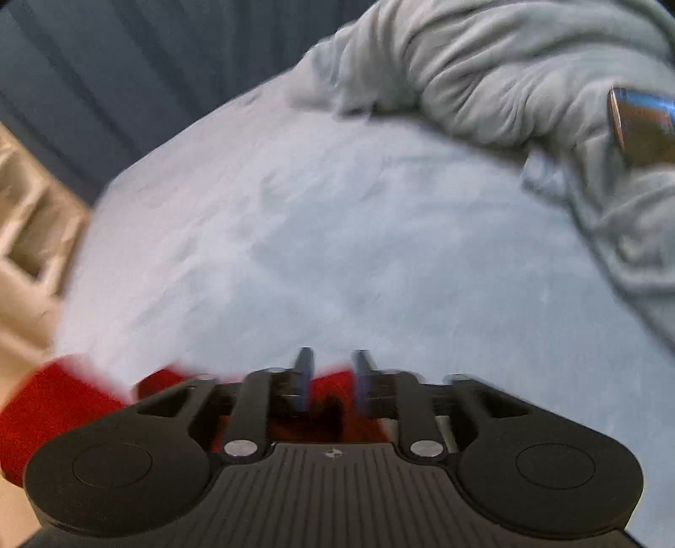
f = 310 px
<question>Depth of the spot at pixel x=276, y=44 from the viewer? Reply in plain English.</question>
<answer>I'd say 83.0 centimetres.</answer>
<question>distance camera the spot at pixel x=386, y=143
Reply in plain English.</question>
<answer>The spot at pixel x=386, y=143 sits about 50.3 centimetres away.</answer>
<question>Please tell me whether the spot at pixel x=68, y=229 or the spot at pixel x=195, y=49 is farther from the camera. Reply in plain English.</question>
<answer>The spot at pixel x=68, y=229, it's more distant.</answer>
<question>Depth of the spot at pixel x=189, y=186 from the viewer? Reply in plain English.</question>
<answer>Depth: 66.4 centimetres.</answer>
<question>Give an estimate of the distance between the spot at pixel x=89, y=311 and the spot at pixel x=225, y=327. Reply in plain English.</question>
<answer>About 43.3 centimetres, straight-line.</answer>
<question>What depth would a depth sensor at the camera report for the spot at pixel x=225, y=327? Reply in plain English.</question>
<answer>Somewhere near 39.4 centimetres.</answer>
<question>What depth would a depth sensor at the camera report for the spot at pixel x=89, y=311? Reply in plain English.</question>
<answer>About 54.3 centimetres.</answer>
